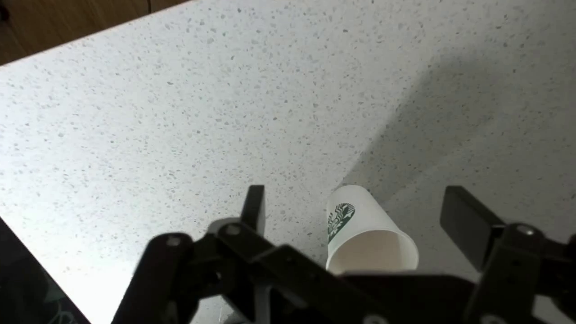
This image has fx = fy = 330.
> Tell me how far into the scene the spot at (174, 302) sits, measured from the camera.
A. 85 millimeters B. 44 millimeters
A.
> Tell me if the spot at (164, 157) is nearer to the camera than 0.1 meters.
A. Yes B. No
B.
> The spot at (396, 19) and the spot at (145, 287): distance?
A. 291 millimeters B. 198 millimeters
A.
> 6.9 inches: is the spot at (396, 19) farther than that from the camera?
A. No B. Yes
B.
